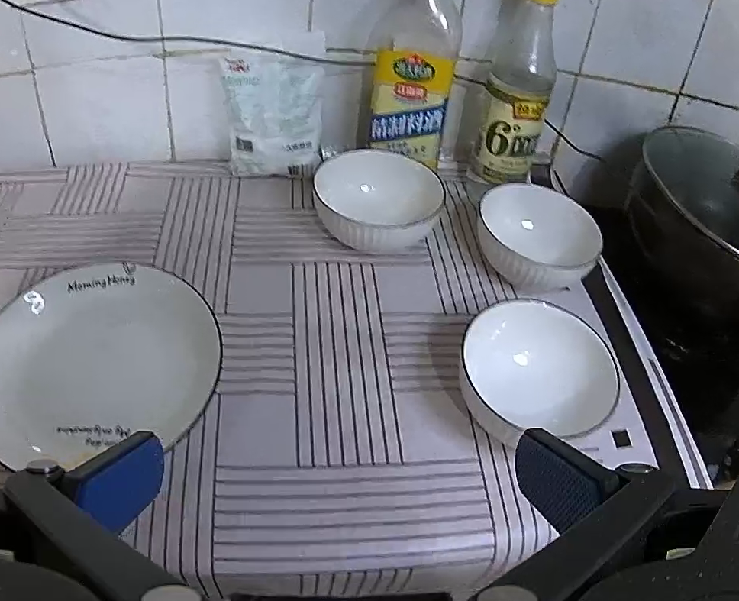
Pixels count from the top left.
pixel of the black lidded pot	(729, 223)
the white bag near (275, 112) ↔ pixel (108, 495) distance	19.5 inches
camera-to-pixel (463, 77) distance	22.9 inches
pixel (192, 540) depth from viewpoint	12.7 inches
